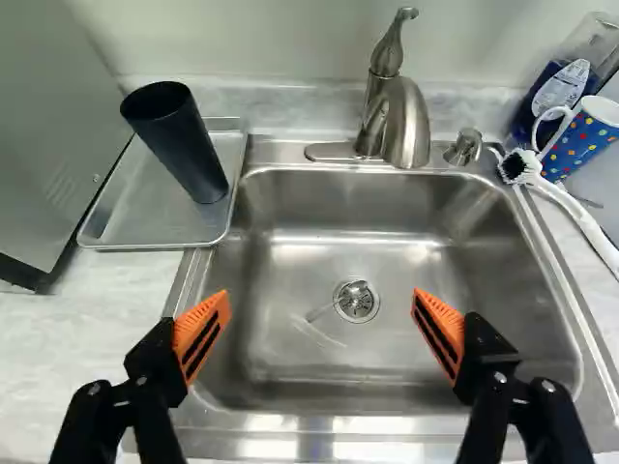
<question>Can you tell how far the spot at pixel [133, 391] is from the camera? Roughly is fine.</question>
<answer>10 cm</answer>
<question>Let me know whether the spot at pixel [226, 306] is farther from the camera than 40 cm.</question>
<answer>nope</answer>
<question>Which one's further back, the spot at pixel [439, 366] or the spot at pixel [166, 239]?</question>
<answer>the spot at pixel [439, 366]</answer>
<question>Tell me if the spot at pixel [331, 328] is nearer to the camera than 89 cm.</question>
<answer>yep</answer>
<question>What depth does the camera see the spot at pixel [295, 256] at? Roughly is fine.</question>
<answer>56 cm</answer>
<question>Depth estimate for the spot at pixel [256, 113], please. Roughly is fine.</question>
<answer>49 cm</answer>
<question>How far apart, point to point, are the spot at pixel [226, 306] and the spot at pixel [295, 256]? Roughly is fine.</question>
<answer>39 cm</answer>
